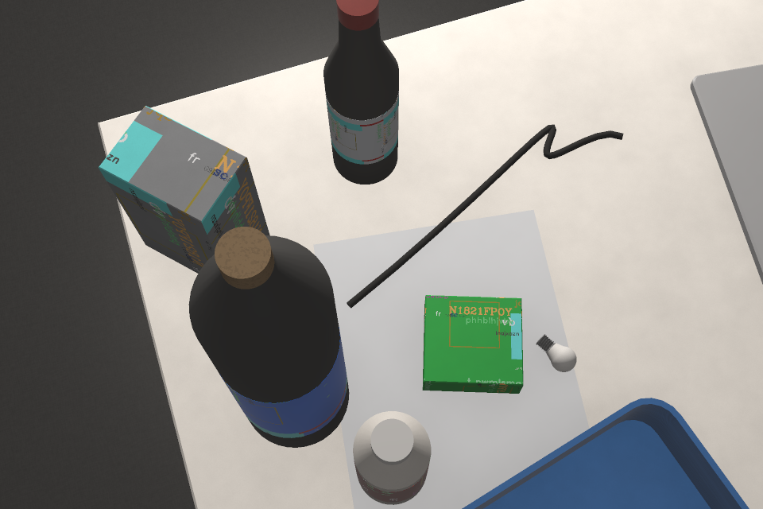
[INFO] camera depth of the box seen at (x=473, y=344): 0.774 m
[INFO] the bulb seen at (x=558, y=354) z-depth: 0.780 m
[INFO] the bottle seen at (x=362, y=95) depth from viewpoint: 0.729 m
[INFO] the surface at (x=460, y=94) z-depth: 0.899 m
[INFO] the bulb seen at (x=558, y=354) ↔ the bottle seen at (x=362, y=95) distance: 0.265 m
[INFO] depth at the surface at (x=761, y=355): 0.800 m
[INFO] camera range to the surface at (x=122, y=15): 2.052 m
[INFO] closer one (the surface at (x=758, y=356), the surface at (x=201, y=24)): the surface at (x=758, y=356)
